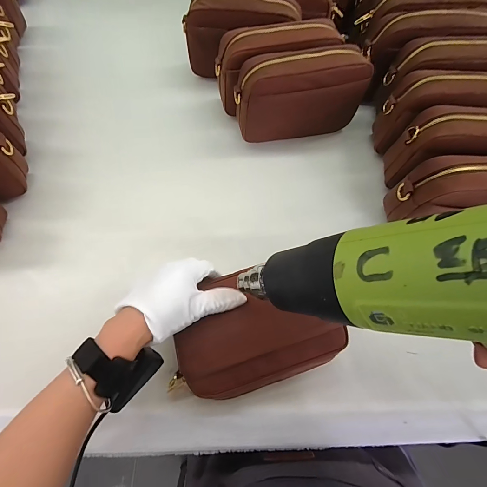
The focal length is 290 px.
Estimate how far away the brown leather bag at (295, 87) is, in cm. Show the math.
Edge pixels: (233, 99), (370, 82)
Real size: about 22.3 cm
Size in the image = sqrt((370 - 233)^2 + (99 - 82)^2) = 138 px
Depth = focal length * real size / size in the image = 290 * 22.3 / 138 = 46.9 cm
